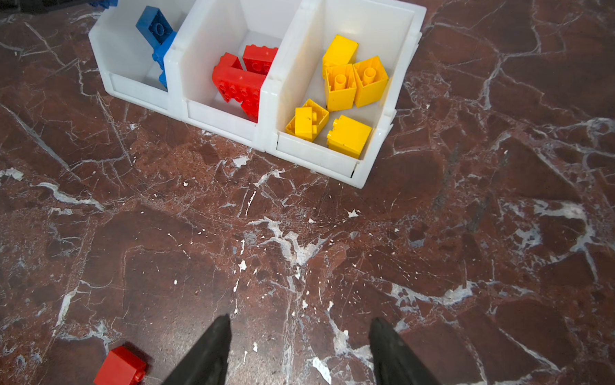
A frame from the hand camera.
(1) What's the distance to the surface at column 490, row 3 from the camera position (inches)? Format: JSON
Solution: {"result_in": 13.4}
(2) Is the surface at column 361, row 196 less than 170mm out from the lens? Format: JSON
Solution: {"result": false}
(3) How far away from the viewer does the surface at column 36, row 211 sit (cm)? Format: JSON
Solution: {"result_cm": 30.1}
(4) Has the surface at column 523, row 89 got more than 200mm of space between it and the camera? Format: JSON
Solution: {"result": true}
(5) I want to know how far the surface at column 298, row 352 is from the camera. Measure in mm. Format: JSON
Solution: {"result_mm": 247}
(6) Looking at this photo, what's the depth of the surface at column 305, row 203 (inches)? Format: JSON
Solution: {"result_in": 11.2}
